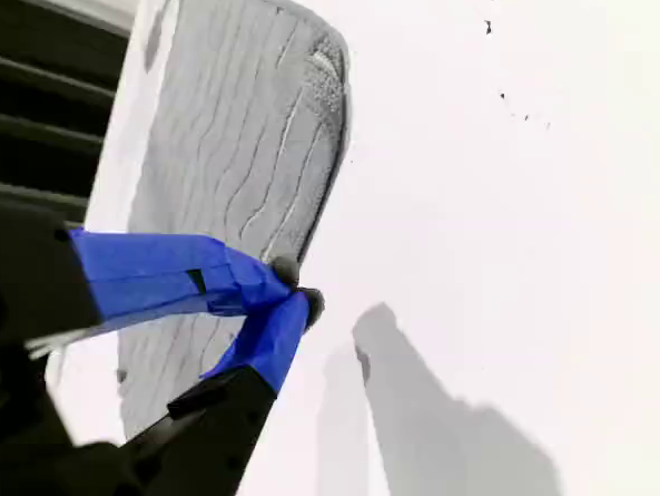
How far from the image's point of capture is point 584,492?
93mm

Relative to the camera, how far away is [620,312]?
9.2 cm

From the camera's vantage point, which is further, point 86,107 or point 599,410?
point 86,107

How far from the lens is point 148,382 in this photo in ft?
1.122

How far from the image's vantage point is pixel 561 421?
0.099m

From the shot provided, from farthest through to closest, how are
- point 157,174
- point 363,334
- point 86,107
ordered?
1. point 86,107
2. point 157,174
3. point 363,334

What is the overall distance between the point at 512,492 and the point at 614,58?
91 millimetres

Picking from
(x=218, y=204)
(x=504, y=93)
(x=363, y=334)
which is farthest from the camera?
(x=218, y=204)

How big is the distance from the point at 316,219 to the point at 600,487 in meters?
0.123

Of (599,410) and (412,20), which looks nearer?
(599,410)

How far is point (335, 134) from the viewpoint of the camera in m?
0.184

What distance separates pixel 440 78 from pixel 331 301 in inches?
3.11

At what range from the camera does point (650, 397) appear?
0.086 m

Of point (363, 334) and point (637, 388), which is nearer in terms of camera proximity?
point (637, 388)

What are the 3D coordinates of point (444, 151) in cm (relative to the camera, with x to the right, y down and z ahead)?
(3.1, -2.6, 13.6)

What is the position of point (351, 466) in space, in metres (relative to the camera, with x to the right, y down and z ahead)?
(0.006, 0.065, 0.151)

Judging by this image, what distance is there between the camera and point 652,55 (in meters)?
0.093

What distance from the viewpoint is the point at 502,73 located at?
0.404 ft

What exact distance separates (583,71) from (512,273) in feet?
0.148

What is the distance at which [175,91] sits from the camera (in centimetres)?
41.2

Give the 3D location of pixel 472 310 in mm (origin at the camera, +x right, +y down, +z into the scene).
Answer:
(34, 15, 121)

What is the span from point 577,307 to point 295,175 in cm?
13.2
